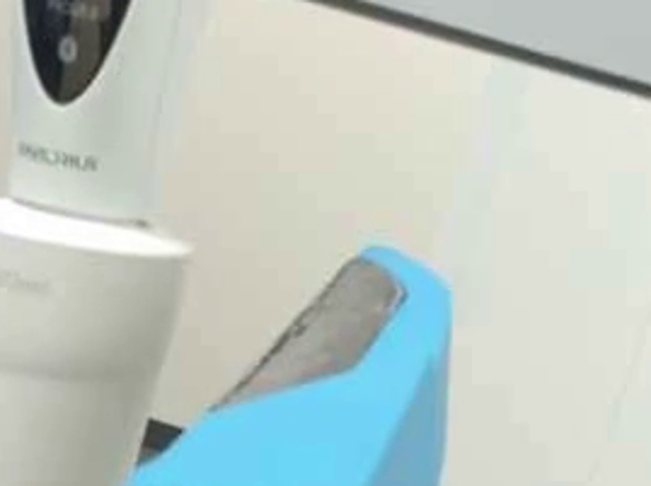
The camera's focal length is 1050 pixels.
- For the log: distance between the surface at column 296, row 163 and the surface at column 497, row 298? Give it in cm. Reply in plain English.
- Close to 58.0 cm.
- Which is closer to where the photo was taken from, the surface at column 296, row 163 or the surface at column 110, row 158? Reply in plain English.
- The surface at column 110, row 158 is nearer.
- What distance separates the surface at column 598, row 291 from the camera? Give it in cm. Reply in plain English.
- It's about 34.9 cm away.
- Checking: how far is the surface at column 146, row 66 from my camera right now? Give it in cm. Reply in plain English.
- I'd estimate 14.8 cm.
